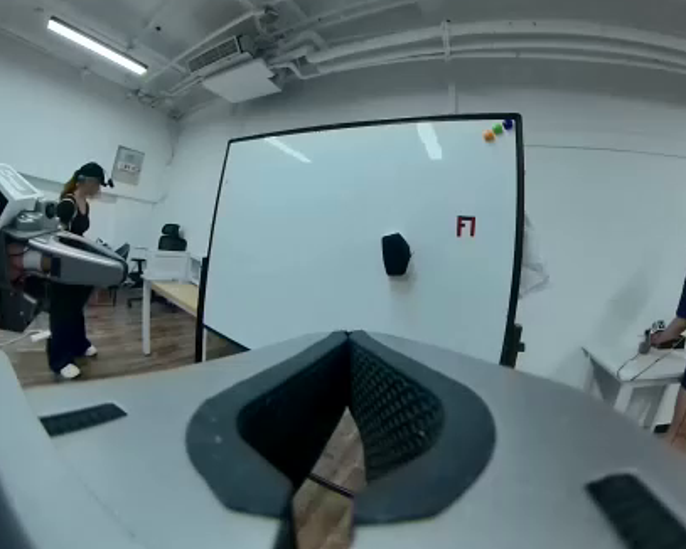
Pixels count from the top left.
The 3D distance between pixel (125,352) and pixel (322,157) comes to 2.64 m.
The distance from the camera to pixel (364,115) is 2.13 m.
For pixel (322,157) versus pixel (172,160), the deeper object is pixel (172,160).
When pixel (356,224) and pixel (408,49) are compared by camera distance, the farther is pixel (408,49).
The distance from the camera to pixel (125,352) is 2.05 m.
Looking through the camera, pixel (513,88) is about 1.50 m away.
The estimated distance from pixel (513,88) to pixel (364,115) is 1.39 m.
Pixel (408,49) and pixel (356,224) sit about 1.83 m from each other.
